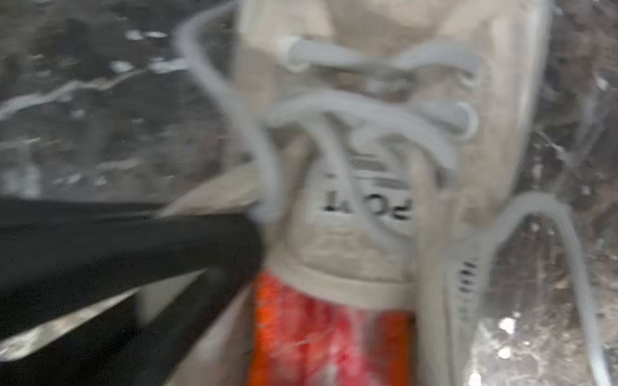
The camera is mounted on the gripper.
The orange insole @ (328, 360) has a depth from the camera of 0.117 meters.
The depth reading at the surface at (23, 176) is 0.191 meters.
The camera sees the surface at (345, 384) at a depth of 0.116 meters.
